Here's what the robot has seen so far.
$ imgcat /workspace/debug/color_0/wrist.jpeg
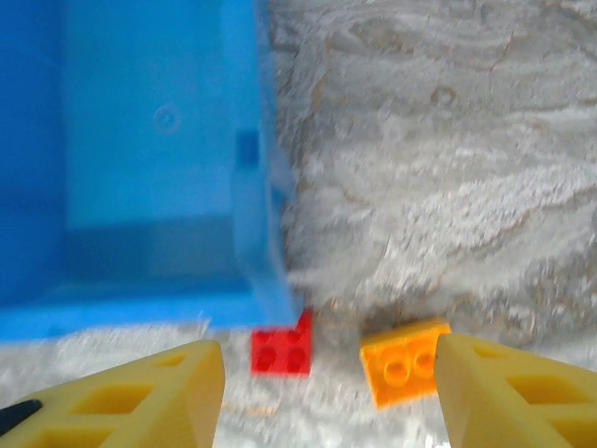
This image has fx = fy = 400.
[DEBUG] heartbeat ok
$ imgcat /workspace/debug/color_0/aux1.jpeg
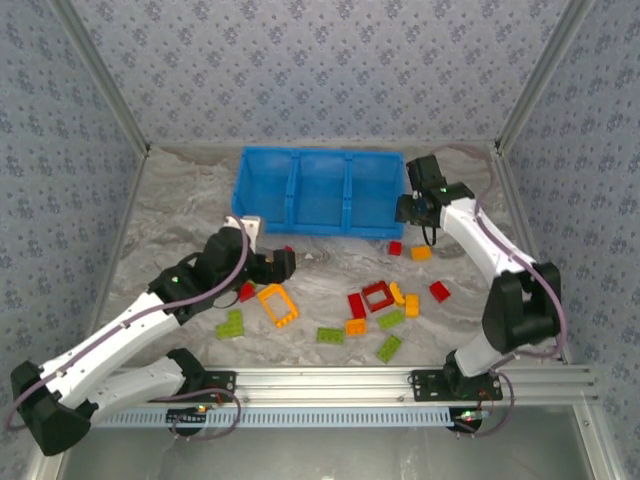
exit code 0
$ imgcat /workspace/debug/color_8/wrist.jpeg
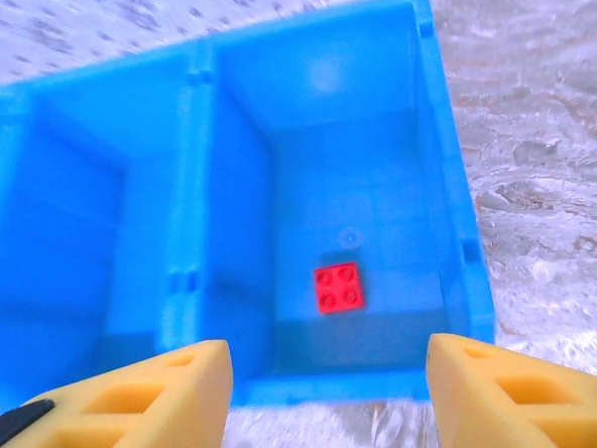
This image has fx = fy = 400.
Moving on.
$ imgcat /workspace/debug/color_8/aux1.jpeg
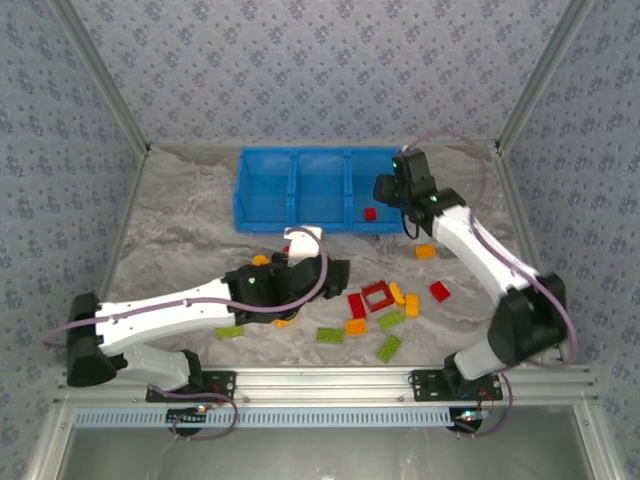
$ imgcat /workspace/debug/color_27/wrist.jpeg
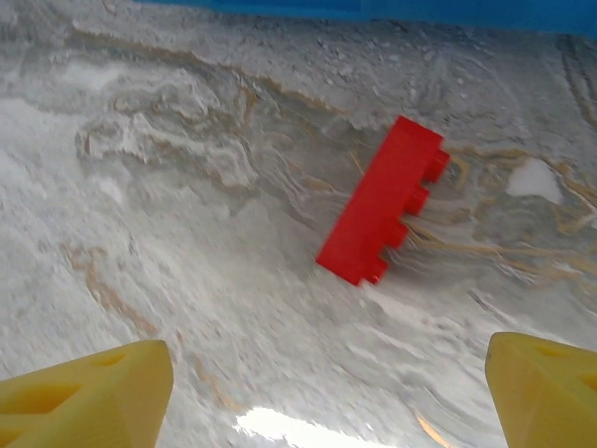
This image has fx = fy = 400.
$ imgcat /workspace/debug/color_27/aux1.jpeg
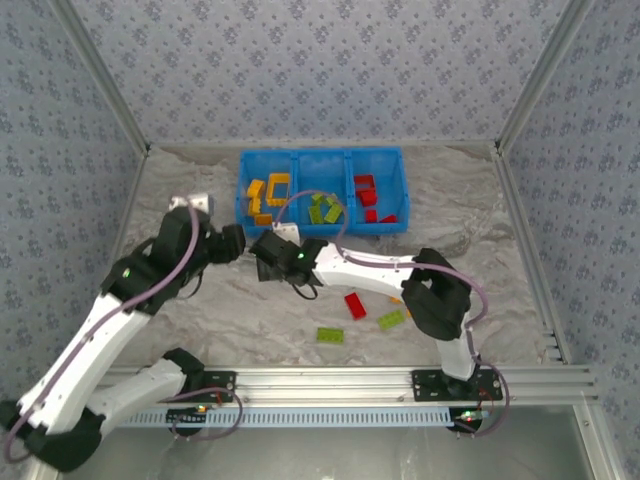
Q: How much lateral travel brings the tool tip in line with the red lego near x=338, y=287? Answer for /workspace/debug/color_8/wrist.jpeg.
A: right: 0.010 m
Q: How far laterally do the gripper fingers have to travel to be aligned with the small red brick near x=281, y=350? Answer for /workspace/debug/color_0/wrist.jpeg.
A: left: 0.023 m
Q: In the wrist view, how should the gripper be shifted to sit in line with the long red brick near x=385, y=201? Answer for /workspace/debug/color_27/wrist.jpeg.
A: right: 0.022 m / up: 0.012 m
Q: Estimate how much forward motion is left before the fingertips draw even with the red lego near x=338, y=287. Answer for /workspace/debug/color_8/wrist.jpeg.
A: approximately 0.158 m
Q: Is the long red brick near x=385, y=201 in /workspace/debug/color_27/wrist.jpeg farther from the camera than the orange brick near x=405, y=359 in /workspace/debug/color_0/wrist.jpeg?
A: no
